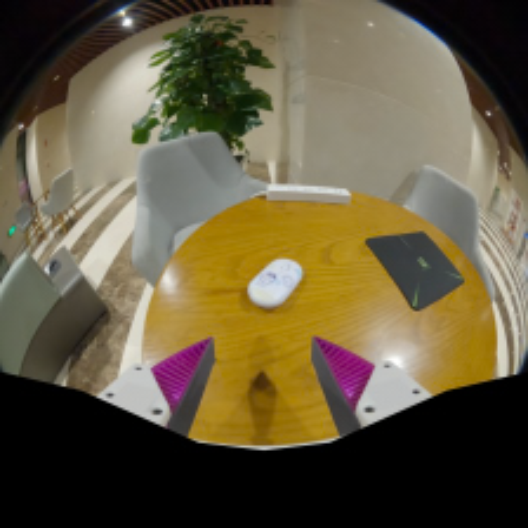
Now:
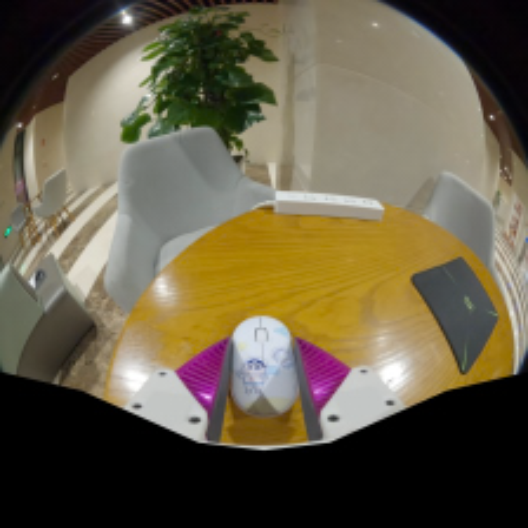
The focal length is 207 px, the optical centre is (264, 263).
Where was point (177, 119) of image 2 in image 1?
[186, 124]
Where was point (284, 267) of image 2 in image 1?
[271, 232]
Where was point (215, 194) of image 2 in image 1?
[220, 189]
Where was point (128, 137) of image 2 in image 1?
[137, 139]
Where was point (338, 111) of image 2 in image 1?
[323, 117]
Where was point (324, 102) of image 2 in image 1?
[311, 110]
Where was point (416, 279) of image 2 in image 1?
[369, 242]
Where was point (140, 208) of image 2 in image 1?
[156, 201]
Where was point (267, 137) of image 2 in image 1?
[267, 137]
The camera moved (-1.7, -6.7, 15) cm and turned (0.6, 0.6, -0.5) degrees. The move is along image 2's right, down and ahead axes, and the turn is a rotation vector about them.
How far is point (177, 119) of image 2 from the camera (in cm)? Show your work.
Same point in image 1: (186, 124)
Lens distortion: too large to triangulate
Estimated depth ≈ 77.4 cm
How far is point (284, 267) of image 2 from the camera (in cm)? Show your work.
Same point in image 1: (271, 232)
Lens distortion: small
With the camera's turn undone = (271, 232) rotated by (-0.6, -0.6, 0.5) degrees = (269, 234)
Shift in y = 234 − 267 = -33 px
Pixels from centre = 234 − 263 = -29 px
Depth = (focal length × move down − pixels from centre × move ahead) / shift = (207 × (-6.7) − (-29) × 15) / (-33) = (-1386.9 − (-435)) / (-33) = -951.9 / (-33) = 28.8 cm
